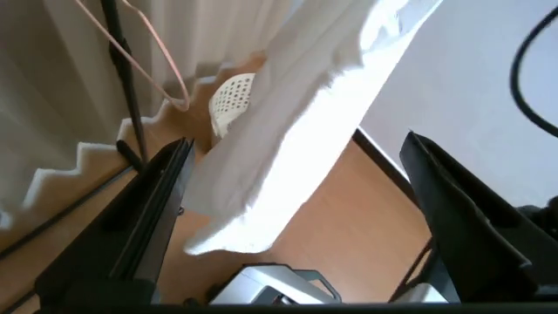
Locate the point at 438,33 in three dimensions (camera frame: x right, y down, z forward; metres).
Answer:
(0.618, -0.466, 1.063)

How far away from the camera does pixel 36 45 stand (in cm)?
62.0

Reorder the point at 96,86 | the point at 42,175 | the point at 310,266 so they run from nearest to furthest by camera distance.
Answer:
the point at 96,86 → the point at 42,175 → the point at 310,266

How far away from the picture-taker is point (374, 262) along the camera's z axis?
1405 mm

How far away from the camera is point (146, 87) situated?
3.573 feet

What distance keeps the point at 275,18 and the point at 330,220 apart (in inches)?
39.95

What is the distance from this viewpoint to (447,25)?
3.375 feet

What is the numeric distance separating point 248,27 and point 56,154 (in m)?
0.900

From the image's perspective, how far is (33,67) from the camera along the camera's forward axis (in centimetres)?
66.8

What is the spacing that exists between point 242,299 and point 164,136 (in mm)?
786

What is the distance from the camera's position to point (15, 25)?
56.1 cm

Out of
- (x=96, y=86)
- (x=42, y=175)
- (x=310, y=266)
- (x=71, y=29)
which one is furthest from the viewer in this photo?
(x=310, y=266)

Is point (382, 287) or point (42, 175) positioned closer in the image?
point (42, 175)

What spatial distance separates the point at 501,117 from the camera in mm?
1071

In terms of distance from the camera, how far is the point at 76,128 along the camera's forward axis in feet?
3.293

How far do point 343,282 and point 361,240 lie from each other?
230mm

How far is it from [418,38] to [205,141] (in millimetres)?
1016

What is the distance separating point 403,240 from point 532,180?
0.624 meters

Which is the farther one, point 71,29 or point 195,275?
point 195,275

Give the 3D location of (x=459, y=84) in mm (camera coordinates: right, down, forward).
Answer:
(727, -288, 1110)

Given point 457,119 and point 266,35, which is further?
point 266,35

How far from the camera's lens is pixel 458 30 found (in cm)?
101.6

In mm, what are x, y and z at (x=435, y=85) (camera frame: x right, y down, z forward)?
(669, -301, 1179)
